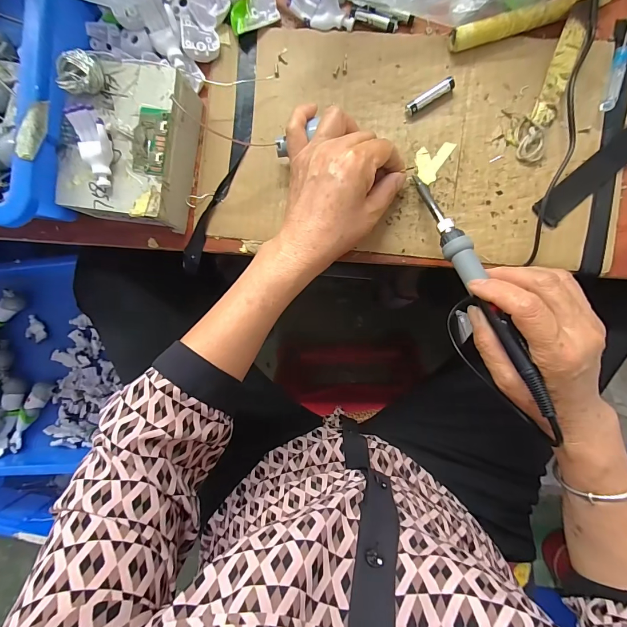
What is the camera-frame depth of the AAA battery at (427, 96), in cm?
30.0
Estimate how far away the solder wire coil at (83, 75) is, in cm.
27.4
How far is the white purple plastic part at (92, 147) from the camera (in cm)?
27.6
